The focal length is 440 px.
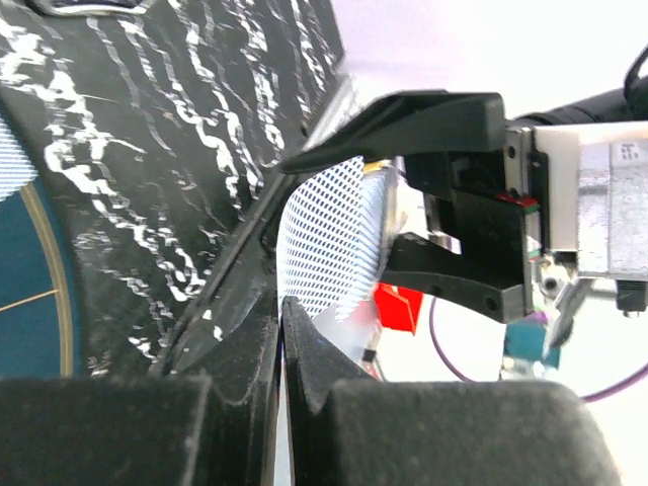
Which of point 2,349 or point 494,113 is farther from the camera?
point 2,349

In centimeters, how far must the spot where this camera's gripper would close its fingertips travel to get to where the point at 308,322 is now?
4.0

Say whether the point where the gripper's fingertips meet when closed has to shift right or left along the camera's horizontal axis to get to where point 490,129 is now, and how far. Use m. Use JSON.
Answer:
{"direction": "right", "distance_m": 0.084}

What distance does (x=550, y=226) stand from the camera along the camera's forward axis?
0.209 meters

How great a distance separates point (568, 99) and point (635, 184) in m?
0.653

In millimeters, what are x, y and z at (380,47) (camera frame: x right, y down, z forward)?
(92, -326, 739)

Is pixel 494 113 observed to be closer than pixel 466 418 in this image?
No

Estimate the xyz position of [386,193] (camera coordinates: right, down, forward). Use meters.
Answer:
(0.031, -0.025, 0.229)

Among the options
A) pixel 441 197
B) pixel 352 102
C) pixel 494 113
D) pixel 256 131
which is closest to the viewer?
pixel 494 113

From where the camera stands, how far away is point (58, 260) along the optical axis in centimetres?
31.6

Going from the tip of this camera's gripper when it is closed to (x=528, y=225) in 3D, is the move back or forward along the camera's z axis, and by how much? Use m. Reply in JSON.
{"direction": "forward", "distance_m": 0.058}

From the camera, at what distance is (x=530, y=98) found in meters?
0.724

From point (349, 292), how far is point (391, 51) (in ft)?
2.087

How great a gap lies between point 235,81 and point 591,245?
43.5cm

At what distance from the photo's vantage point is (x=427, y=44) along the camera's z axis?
71.0cm

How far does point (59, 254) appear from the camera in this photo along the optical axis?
1.040 feet

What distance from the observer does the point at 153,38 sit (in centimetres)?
38.8

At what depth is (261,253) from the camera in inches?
22.94

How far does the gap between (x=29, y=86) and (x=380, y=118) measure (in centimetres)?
24.7

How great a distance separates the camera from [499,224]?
0.220m

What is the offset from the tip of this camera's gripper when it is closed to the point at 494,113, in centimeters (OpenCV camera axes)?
(8.5, -7.2, 3.7)

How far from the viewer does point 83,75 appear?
328 millimetres

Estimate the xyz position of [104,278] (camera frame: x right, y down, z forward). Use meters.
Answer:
(-0.189, 0.031, 0.361)

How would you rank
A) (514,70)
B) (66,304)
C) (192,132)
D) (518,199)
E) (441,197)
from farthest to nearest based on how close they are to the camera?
(514,70) > (192,132) > (66,304) > (441,197) > (518,199)

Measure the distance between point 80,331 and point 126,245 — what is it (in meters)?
0.083

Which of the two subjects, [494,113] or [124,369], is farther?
[124,369]

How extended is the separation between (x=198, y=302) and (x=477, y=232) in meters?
0.332
